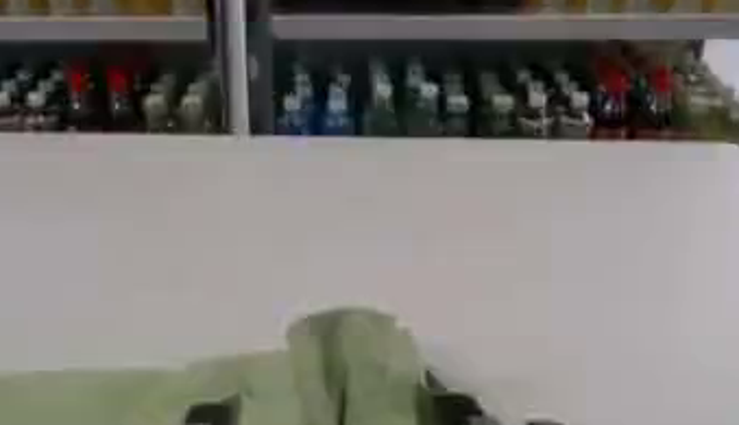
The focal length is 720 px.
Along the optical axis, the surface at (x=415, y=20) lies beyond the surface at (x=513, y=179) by 680 mm.
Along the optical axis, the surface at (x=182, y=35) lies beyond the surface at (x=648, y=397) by 886 mm.
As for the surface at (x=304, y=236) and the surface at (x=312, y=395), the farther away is the surface at (x=304, y=236).
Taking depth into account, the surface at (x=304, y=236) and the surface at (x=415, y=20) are 842 mm apart.
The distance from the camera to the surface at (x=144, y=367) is 340 mm.
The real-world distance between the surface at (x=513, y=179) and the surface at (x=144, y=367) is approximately 313 mm.
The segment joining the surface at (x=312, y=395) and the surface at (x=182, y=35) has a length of 1040 mm.
